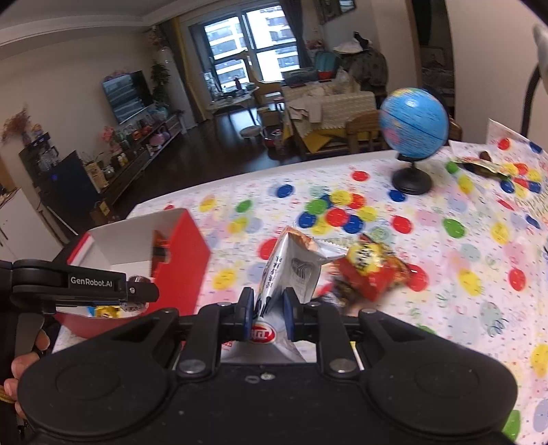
Now determine: pixel x=442, y=253 or pixel x=406, y=57, which is farther from the camera?
Pixel x=406, y=57
For this image, determine the depth of pixel x=208, y=129.
13.1 ft
Could you work out the distance between pixel x=365, y=77 and pixel x=464, y=150?
4.9 ft
Tell me the distance from the viewpoint to pixel x=464, y=150.
1.7 ft
